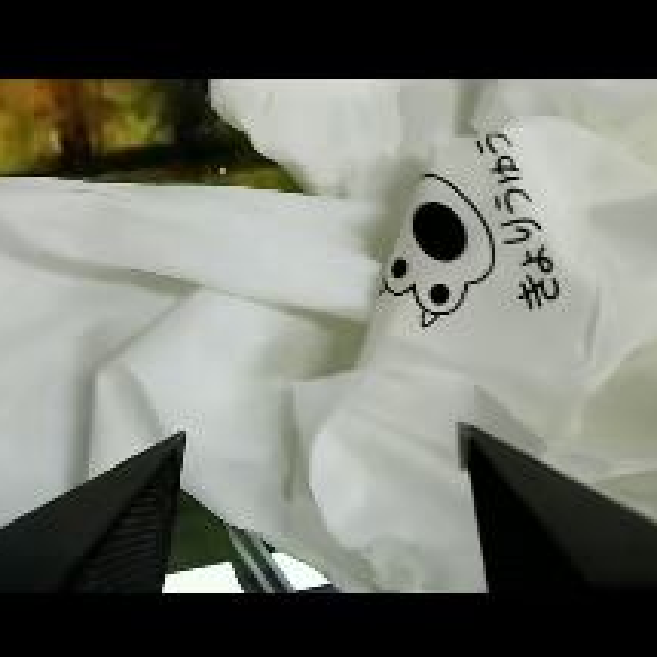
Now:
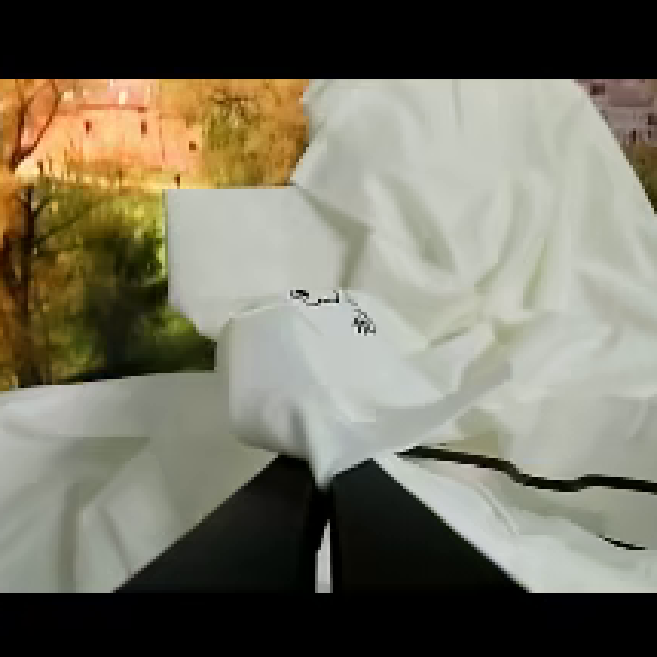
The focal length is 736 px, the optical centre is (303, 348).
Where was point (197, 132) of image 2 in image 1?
out of view
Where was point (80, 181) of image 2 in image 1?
out of view
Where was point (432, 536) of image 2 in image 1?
on the gripper
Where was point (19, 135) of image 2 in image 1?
out of view
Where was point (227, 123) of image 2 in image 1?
out of view
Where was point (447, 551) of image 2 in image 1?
on the gripper
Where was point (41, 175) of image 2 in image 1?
out of view
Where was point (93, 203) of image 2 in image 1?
out of view
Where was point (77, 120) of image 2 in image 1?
out of view
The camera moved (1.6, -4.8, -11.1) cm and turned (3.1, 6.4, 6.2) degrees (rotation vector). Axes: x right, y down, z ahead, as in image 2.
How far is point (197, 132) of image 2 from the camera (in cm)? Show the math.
In image 1: out of view, so can't triangulate
Depth ≈ 39.8 cm
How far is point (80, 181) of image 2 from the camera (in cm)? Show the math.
In image 1: out of view, so can't triangulate
Depth ≈ 37.0 cm
